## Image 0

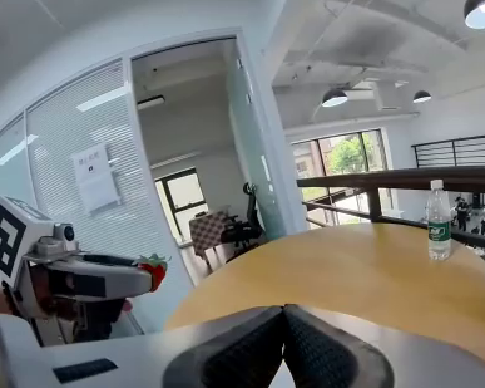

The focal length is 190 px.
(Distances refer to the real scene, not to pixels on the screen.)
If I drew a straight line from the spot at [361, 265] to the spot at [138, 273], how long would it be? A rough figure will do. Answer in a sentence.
The direct distance between the spot at [361, 265] and the spot at [138, 273] works out to 0.6 m.

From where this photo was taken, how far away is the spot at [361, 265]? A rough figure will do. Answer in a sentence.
The spot at [361, 265] appears at a camera distance of 0.5 m.

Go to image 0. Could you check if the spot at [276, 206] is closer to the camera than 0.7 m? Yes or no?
No.

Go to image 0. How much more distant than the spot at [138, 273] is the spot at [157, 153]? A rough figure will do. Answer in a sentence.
With the spot at [138, 273] set to zero depth, the spot at [157, 153] sits at 3.9 m.

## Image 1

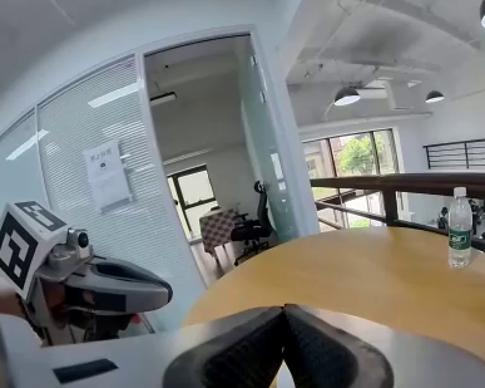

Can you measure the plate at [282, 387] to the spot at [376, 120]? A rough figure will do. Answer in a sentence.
The vector from the plate at [282, 387] to the spot at [376, 120] has a length of 6.0 m.

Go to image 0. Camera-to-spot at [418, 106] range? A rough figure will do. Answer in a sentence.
Looking through the camera, the spot at [418, 106] is about 4.1 m away.

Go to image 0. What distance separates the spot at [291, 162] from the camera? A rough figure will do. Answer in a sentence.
The spot at [291, 162] has a depth from the camera of 1.5 m.

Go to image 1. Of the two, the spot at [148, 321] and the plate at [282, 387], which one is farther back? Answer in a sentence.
Comparing the plate at [282, 387] and the spot at [148, 321], the more distant object is the spot at [148, 321].

